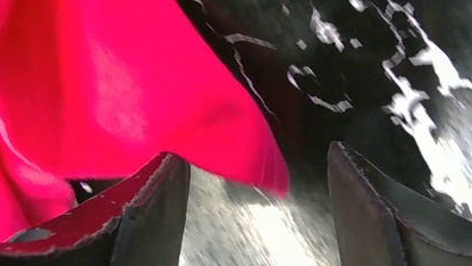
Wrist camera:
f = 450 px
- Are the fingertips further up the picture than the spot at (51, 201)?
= yes
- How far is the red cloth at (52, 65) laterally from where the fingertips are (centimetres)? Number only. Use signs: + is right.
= -6
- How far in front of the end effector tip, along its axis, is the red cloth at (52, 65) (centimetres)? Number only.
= 1
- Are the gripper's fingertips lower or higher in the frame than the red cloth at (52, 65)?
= lower
